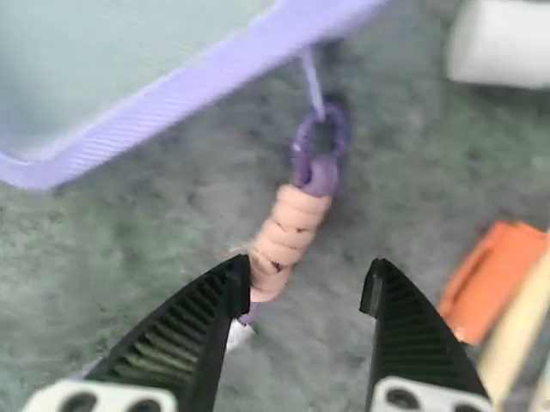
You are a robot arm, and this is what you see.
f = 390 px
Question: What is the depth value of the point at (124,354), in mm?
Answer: 84 mm

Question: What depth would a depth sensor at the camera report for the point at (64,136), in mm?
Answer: 129 mm

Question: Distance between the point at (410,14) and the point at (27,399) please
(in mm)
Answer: 203 mm

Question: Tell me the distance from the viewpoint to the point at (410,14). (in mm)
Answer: 110 mm

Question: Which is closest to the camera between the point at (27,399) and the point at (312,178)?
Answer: the point at (312,178)

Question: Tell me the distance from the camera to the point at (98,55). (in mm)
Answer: 121 mm

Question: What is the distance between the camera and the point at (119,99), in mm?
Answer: 124 mm

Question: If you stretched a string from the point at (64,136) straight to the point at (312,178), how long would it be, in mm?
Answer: 83 mm

